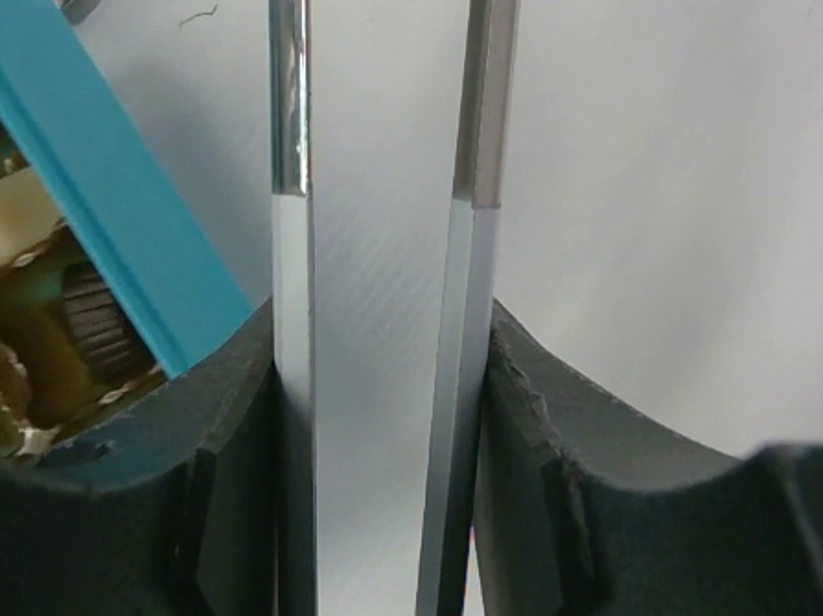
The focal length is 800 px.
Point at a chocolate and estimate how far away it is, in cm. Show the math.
Position in the image: (115, 352)
Edge pixels: (64, 273), (130, 377)
Size in the image = √((130 - 64)² + (377 - 273)²) = 123 px
Actual size ≈ 3.8 cm
Depth = focal length × actual size / size in the image = 800 × 3.8 / 123 = 24.7 cm
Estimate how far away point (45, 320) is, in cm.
24.8
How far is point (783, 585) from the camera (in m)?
0.034
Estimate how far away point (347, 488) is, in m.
0.292
